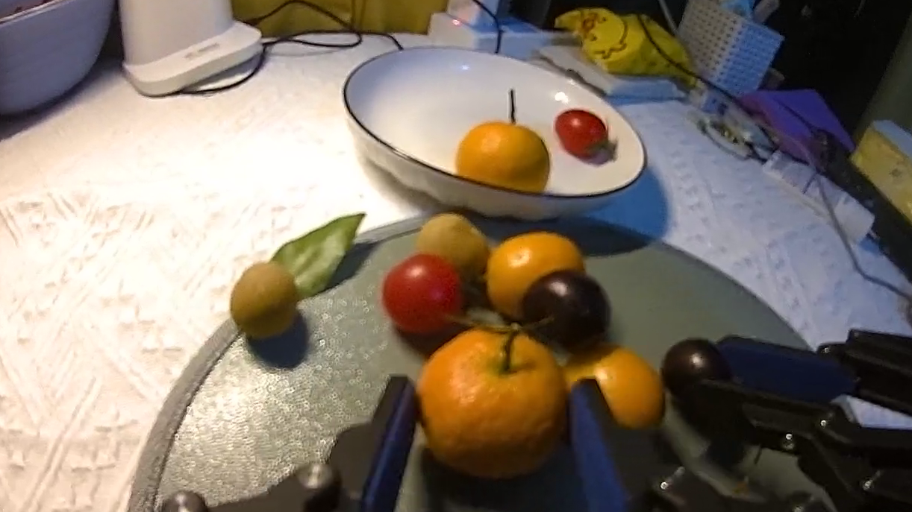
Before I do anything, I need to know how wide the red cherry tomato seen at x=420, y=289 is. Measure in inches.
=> 1.0 inches
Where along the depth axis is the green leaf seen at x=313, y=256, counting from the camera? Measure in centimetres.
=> 16.5 centimetres
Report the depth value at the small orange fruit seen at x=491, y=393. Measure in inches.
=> 4.3 inches
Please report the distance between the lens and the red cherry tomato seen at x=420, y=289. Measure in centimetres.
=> 14.5 centimetres
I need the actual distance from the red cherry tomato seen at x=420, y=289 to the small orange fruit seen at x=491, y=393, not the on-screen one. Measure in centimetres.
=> 4.8 centimetres
